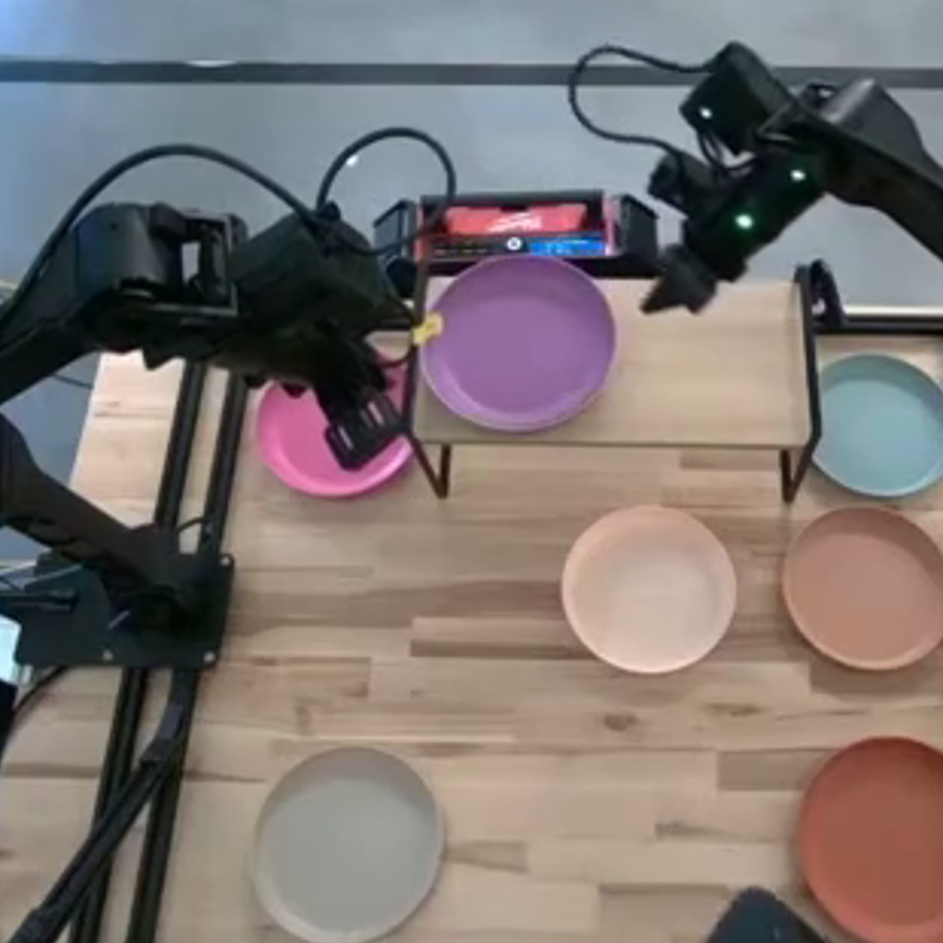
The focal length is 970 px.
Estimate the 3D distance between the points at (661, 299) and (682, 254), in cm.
9.9
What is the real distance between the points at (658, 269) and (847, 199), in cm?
15.1
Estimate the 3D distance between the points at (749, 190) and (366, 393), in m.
0.350
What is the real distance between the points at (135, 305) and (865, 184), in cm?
49.6
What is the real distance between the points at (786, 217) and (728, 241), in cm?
5.1
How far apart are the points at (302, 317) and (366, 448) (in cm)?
11.8
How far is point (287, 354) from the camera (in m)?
0.644
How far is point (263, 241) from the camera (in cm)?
56.9
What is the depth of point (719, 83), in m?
0.743
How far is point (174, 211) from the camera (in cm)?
57.5
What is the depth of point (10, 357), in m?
0.577
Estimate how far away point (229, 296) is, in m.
0.566
